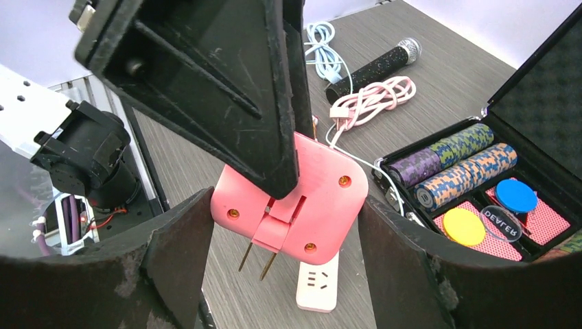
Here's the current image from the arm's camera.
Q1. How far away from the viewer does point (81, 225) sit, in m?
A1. about 0.401m

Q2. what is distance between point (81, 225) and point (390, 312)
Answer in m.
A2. about 0.442m

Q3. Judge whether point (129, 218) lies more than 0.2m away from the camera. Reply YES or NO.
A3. YES

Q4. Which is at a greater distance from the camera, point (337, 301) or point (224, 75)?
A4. point (337, 301)

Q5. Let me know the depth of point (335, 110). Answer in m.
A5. about 0.463m

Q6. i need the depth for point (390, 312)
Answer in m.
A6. about 0.100m

